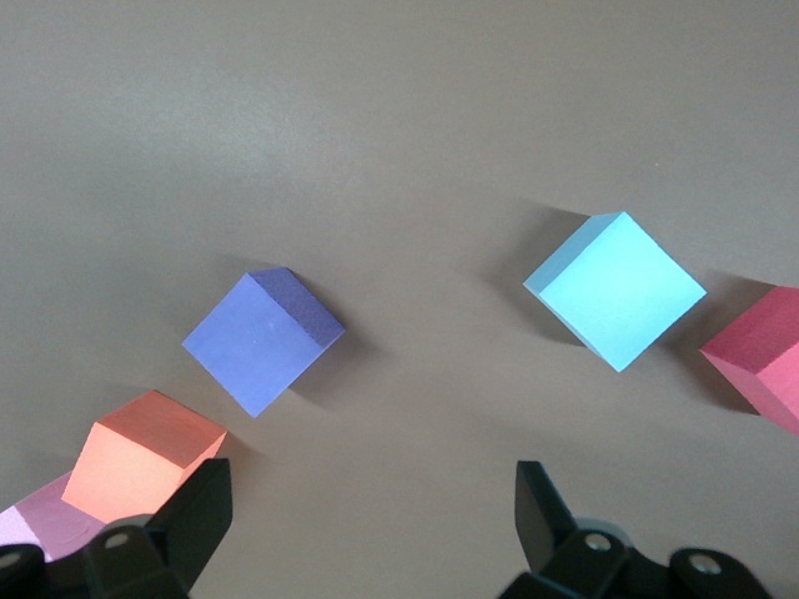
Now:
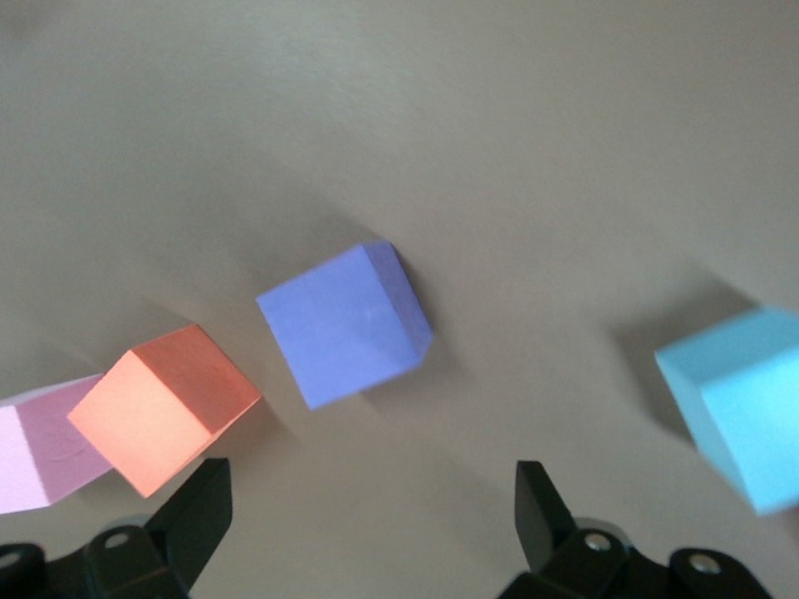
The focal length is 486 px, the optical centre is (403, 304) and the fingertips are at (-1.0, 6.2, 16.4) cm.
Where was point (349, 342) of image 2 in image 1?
[265, 353]
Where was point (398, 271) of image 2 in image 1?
[297, 287]
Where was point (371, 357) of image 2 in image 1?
[286, 359]
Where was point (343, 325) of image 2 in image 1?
[256, 340]
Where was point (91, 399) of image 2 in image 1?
[77, 476]
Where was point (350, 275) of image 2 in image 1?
[247, 299]
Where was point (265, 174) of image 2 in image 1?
[168, 246]
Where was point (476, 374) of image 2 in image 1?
[391, 350]
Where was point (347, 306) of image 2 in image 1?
[253, 324]
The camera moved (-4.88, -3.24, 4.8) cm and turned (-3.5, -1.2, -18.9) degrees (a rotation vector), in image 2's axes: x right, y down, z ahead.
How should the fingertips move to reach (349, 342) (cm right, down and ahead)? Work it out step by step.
Same point in image 1: (265, 353)
Lens distortion: small
Corrected for the turn = (265, 353) rotated by (3.5, 1.2, 18.9) degrees = (272, 278)
Disparity in x = 272 - 349 = -77 px
Pixels from centre = 272 - 403 = -131 px
Depth = (focal length * move right - pixels from centre * move ahead) / disparity = (486 * (-4.88) - (-131) * 4.8) / (-77) = (-2371.68 - (-628.8)) / (-77) = -1742.88 / (-77) = 22.6 cm
Right of the camera = (x - centre x) * depth / focal length = (349 - 403) * 22.6 / 486 = -2.5 cm
Down from the camera = (y - centre y) * depth / focal length = (342 - 304) * 22.6 / 486 = 1.8 cm
From the fingertips = (right, down, depth) - fingertips = (-2.5, 1.8, 22.6) - (-1.0, 6.2, 16.4) = (-1.5, -4.4, 6.2) cm
Is that point where the fingertips would close? no
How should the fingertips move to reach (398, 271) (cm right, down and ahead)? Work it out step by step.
Same point in image 1: (297, 287)
Lens distortion: small
Corrected for the turn = (297, 287) rotated by (3.5, 1.2, 18.9) degrees = (323, 226)
Disparity in x = 323 - 398 = -75 px
Pixels from centre = 323 - 403 = -80 px
Depth = (focal length * move right - pixels from centre * move ahead) / disparity = (486 * (-4.88) - (-80) * 4.8) / (-75) = (-2371.68 - (-384)) / (-75) = -1987.68 / (-75) = 26.5 cm
Right of the camera = (x - centre x) * depth / focal length = (398 - 403) * 26.5 / 486 = -0.3 cm
Down from the camera = (y - centre y) * depth / focal length = (271 - 304) * 26.5 / 486 = -1.8 cm
From the fingertips = (right, down, depth) - fingertips = (-0.3, -1.8, 26.5) - (-1.0, 6.2, 16.4) = (0.7, -8.0, 10.1) cm
Is that point where the fingertips would close? no
